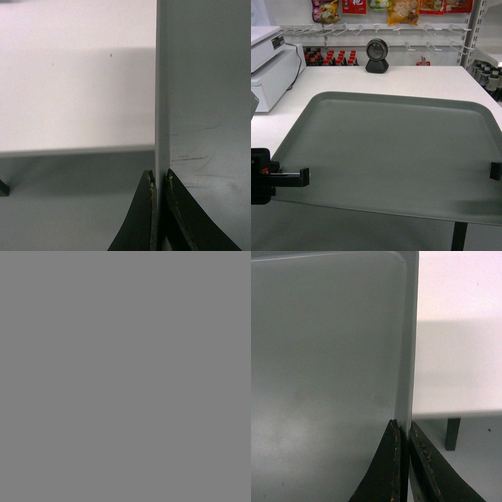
the tray at 232,114 depth estimate: 11.9 cm.
the spot at 0,27 z-depth: 34.4 cm.
camera range to the spot at 178,140: 11.5 cm.
foreground pick, the spot at 240,168 vs the spot at 238,80: The spot at 240,168.
the spot at 103,54 camera depth: 30.7 cm.
estimated depth of the spot at 186,123: 11.8 cm.
